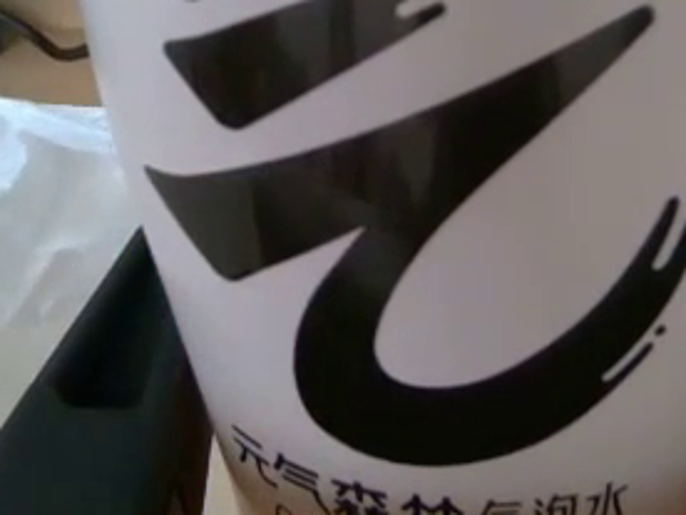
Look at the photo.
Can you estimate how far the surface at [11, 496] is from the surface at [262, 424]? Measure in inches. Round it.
The vector from the surface at [262, 424] to the surface at [11, 496] has a length of 1 inch.
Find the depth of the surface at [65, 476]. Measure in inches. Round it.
From where the picture was taken, the surface at [65, 476] is about 3 inches away.
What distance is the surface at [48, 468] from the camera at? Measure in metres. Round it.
The surface at [48, 468] has a depth from the camera of 0.08 metres.
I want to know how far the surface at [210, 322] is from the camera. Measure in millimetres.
The surface at [210, 322] lies at roughly 76 millimetres from the camera.
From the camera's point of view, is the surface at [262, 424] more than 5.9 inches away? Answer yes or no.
no
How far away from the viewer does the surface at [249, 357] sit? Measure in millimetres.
The surface at [249, 357] sits 75 millimetres from the camera.
